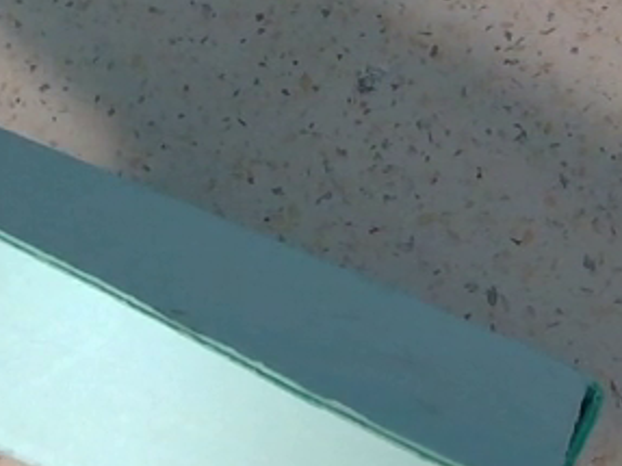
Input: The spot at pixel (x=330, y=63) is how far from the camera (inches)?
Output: Maybe 9.9 in.
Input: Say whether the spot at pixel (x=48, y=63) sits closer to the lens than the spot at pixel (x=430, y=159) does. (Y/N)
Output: N
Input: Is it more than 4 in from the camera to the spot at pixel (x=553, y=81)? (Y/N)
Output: Y
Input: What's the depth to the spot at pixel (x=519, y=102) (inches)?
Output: Maybe 9.1 in.
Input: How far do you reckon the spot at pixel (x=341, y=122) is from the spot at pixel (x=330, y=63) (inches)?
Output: It's about 0.7 in.
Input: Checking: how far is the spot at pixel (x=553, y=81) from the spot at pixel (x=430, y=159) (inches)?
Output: roughly 1.6 in
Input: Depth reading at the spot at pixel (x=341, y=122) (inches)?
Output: Its depth is about 9.6 in.
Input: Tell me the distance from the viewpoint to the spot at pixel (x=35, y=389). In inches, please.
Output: Around 4.8 in.
